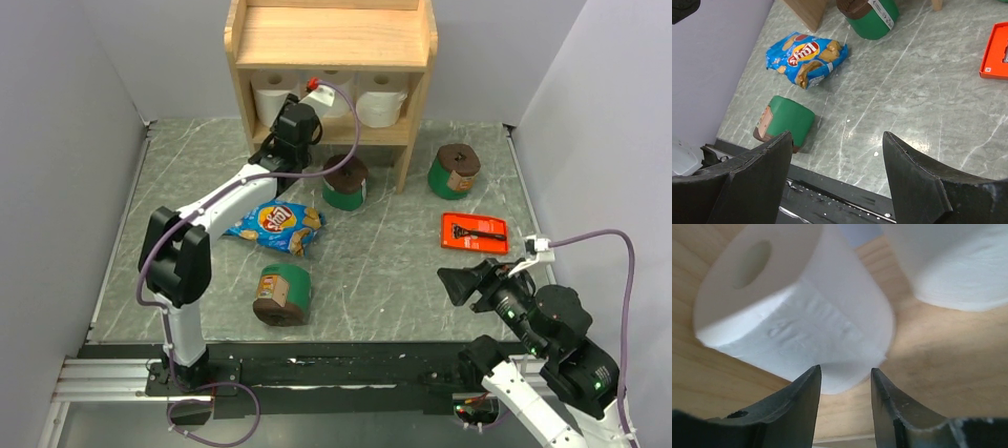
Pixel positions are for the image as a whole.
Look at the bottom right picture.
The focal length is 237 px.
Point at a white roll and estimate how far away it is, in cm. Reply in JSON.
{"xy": [792, 301], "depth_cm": 11.3}
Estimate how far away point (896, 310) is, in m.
0.200
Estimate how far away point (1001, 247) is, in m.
0.121
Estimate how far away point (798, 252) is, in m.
0.119
